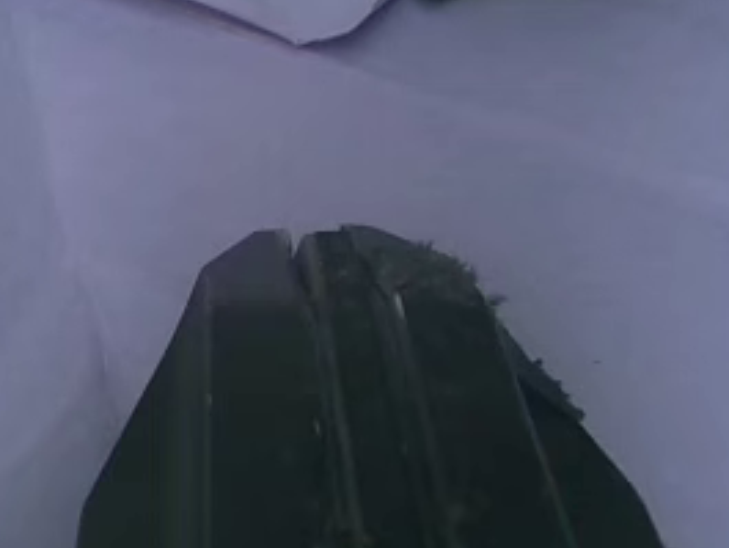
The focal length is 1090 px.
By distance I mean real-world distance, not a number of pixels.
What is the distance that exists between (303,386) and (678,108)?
2.23 inches

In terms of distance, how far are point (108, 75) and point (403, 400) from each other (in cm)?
5.7

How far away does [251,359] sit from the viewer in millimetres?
66

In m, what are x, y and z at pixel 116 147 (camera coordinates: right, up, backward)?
(-0.024, 0.012, -0.104)

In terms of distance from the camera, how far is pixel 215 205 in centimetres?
10.2

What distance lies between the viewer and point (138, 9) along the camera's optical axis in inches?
4.31

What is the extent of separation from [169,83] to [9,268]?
26mm

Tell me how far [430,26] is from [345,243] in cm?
3.7

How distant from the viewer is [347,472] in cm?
6.1

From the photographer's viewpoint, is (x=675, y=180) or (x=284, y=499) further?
(x=675, y=180)

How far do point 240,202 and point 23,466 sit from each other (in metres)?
0.033

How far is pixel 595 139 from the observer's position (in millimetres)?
104

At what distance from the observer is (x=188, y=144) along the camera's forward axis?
0.344ft

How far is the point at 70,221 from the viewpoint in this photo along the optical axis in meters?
0.099

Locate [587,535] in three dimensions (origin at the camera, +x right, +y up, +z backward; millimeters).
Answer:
(12, -14, -64)

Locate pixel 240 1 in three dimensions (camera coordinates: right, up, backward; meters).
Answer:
(-0.013, 0.028, -0.109)

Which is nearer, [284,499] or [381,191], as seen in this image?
[284,499]

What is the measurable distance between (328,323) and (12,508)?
0.030 m

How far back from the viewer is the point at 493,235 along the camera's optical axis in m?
0.102

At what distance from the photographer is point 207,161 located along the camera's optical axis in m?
0.104
